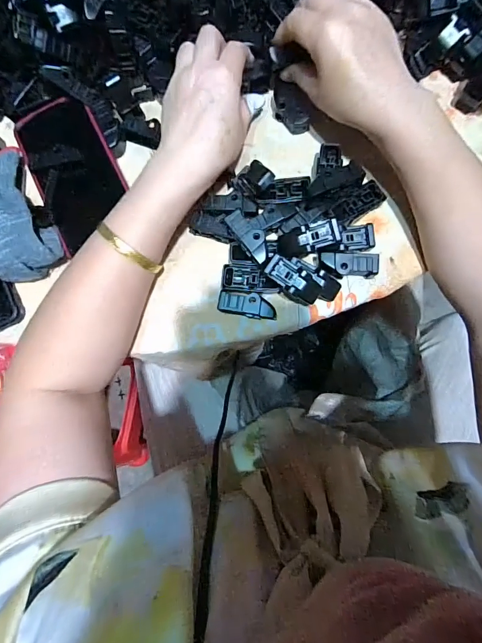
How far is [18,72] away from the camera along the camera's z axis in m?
0.346

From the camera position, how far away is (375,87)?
0.260 meters

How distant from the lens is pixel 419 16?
30.7 cm

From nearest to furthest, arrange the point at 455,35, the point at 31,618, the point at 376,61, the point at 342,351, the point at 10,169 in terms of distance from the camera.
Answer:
1. the point at 31,618
2. the point at 376,61
3. the point at 455,35
4. the point at 10,169
5. the point at 342,351

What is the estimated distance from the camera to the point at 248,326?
328mm

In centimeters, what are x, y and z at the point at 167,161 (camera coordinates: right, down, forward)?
(-5.5, -12.1, 27.8)

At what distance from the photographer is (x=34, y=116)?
35.7cm

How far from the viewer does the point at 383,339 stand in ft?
1.960

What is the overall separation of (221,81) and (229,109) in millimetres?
20

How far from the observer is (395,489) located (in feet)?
0.996

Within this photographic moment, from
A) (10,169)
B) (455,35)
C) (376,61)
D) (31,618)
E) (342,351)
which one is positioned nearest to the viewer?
(31,618)

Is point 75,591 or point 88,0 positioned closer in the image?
point 75,591

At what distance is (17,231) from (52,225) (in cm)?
3.0

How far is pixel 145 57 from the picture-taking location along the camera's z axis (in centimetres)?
33.1

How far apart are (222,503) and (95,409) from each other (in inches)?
5.00

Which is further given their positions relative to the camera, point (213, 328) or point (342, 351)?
point (342, 351)

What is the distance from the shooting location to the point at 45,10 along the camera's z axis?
1.052 feet

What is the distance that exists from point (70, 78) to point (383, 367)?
1.817 feet

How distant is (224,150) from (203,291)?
0.389ft

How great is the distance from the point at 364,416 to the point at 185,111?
447 millimetres

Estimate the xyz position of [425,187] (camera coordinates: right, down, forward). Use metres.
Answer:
(0.139, -0.101, 0.275)

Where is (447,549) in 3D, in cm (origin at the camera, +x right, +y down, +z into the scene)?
(13.3, 14.6, 24.5)
